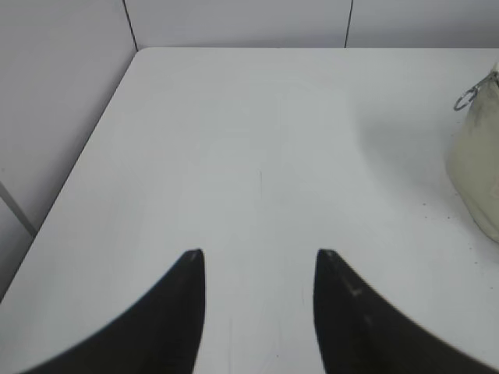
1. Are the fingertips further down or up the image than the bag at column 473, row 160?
The fingertips are further down in the image.
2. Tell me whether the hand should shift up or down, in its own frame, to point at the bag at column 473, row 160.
It's down in the gripper's frame.
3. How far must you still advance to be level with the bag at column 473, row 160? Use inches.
About 11.5 in along the axis.
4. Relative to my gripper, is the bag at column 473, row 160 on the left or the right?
For the bag at column 473, row 160, it's right.
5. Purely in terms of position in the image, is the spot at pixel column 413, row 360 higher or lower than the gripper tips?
In the image, the spot at pixel column 413, row 360 appears lower than the gripper tips.
